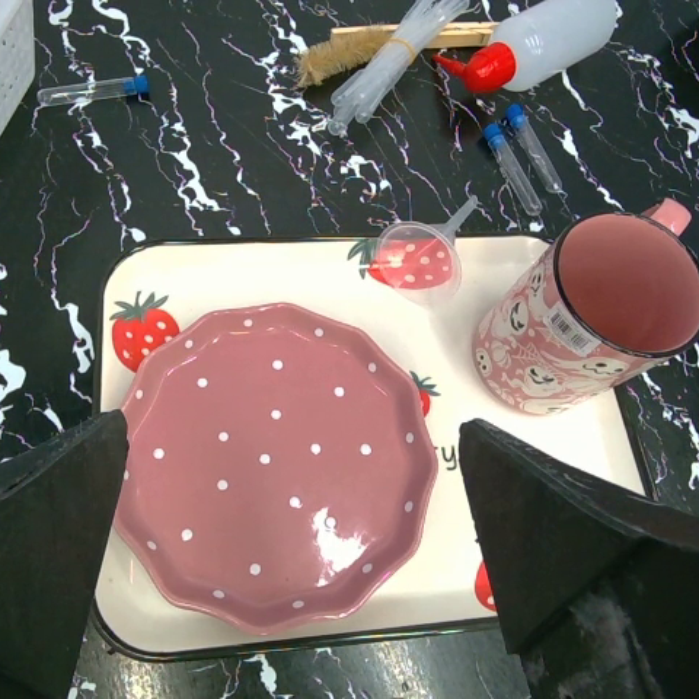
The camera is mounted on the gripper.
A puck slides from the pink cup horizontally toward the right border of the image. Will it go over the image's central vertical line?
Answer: no
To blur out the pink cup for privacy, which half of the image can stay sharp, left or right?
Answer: left
